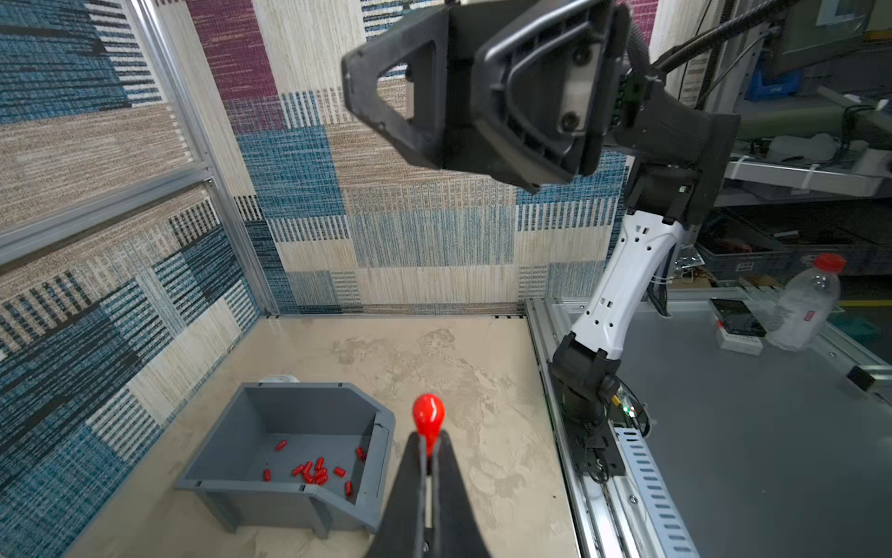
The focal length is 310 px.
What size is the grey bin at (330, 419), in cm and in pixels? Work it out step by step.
Real size ≈ 25.5 cm
Edges: (198, 451), (387, 464)
Size in the image = √((387 − 198)² + (464 − 451)²) = 189 px
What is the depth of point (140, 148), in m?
0.584
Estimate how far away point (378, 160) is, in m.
0.666
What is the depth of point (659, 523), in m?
0.399
